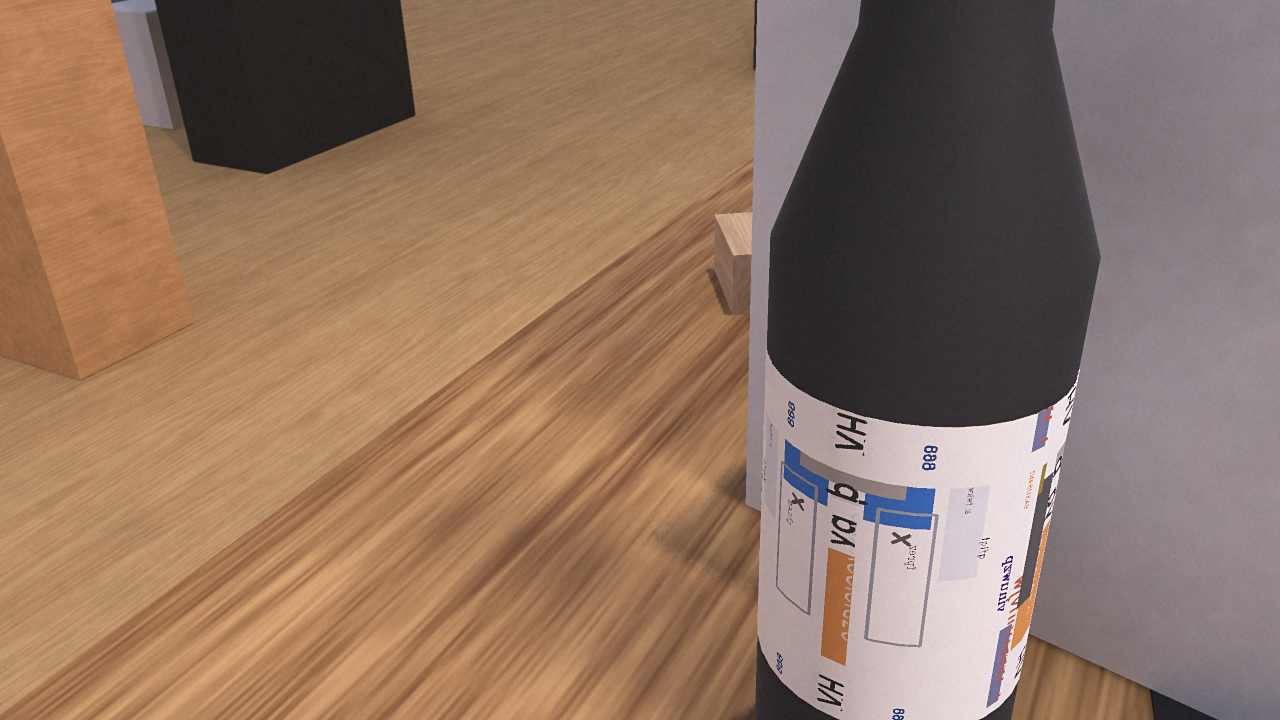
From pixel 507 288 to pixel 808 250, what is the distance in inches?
71.84

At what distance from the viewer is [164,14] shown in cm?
256.6

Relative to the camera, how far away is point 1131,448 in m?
0.255

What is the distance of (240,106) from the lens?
8.468ft

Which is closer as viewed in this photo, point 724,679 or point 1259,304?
point 1259,304

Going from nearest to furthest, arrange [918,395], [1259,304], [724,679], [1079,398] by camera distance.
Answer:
[918,395] < [1259,304] < [1079,398] < [724,679]

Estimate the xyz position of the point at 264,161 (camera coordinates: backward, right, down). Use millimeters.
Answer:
(-2626, -944, -499)

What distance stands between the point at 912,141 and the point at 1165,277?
9.9cm

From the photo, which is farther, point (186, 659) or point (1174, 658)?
point (186, 659)

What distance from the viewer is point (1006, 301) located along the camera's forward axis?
17.1 cm

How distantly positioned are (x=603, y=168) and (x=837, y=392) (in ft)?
8.114

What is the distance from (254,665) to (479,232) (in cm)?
199.7

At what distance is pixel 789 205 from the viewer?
0.193 metres

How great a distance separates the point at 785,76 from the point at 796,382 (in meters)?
0.117

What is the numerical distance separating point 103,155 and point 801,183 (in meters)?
1.739

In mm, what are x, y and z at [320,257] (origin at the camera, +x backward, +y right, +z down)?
(-2147, -656, -211)

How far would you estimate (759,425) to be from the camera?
336 mm

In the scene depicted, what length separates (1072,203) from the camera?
17.6 cm

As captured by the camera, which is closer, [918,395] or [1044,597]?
[918,395]

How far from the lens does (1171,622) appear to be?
0.872ft

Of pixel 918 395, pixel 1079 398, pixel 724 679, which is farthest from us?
pixel 724 679

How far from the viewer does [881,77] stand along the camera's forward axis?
6.77 inches

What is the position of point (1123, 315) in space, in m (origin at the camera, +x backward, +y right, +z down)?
(-0.244, 0.113, -0.010)
